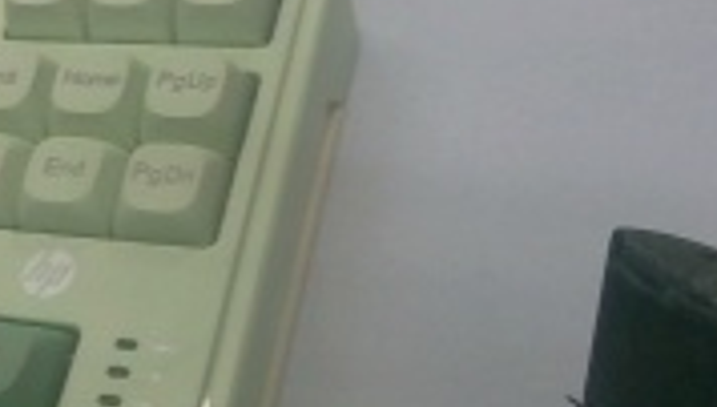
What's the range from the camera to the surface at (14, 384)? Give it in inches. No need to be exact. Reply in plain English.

Close to 5 in.

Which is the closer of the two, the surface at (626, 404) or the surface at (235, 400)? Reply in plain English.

It looks like the surface at (626, 404) is nearer.

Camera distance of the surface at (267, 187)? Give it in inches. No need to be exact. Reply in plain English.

I'd say 6 in.

